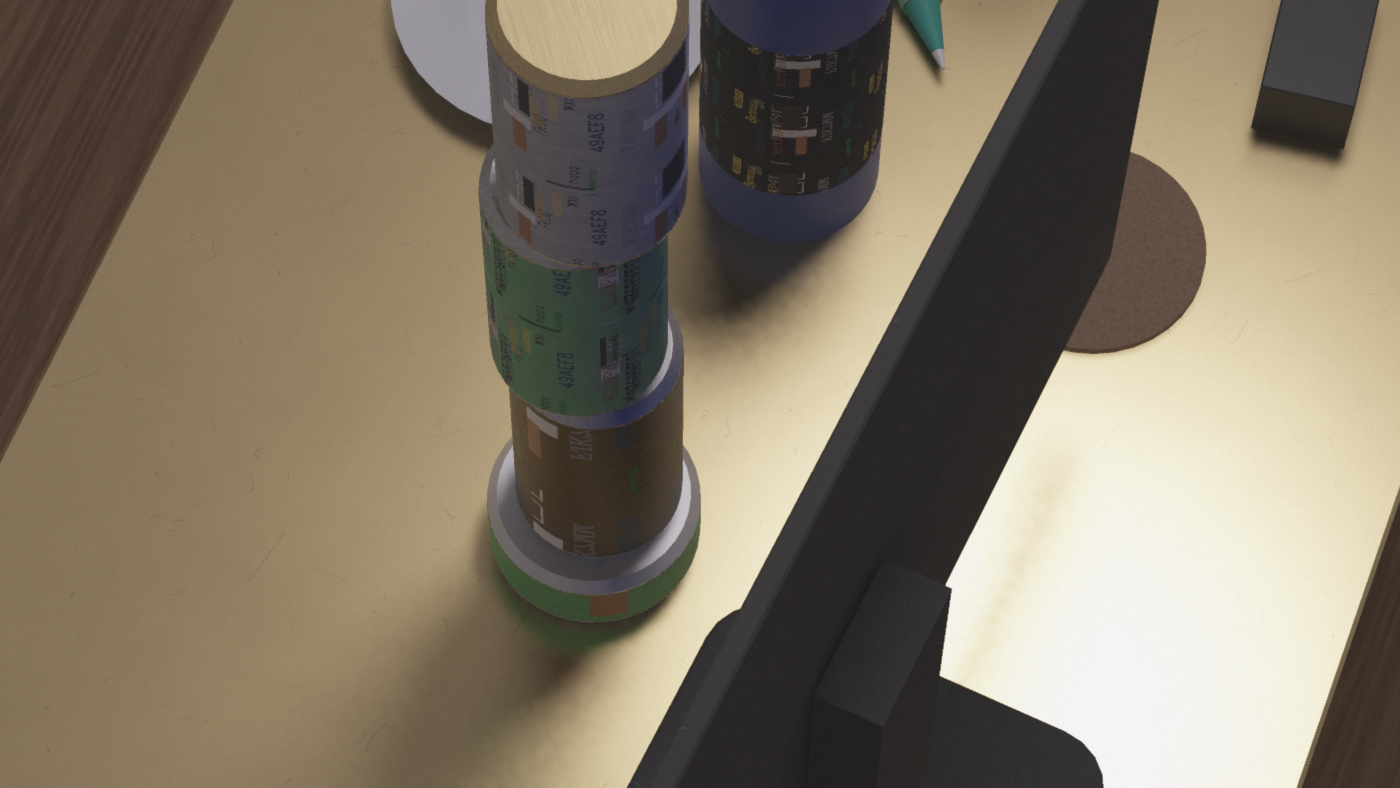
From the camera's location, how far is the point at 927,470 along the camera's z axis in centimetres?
148.6

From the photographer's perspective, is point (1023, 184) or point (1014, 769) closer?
point (1023, 184)

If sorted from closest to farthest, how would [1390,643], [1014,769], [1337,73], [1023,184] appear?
[1023,184]
[1014,769]
[1337,73]
[1390,643]

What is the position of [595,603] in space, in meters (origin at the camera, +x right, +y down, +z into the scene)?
(-0.041, 0.083, 1.736)

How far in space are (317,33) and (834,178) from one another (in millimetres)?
243

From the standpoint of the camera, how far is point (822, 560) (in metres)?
1.352

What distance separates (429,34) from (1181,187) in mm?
324

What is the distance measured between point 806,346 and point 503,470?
14.7 cm

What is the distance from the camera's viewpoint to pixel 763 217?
5.969 feet

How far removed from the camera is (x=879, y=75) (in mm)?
1753

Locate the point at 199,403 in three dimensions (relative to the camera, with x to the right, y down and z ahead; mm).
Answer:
(-205, 4, 1800)

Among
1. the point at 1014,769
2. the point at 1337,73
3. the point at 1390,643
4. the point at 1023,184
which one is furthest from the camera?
the point at 1390,643

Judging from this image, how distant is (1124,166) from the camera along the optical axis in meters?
1.646

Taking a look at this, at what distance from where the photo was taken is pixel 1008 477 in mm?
1787

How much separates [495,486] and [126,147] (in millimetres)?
1005

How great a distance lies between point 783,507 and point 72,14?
1084 millimetres

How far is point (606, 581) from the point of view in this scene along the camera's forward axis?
172.7 cm

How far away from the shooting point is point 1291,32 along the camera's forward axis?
1.842 m

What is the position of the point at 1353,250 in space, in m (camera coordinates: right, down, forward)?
(0.272, -0.060, 1.836)

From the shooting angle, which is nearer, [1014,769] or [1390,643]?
[1014,769]

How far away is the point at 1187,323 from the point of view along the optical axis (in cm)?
182.0

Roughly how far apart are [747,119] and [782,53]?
0.195ft
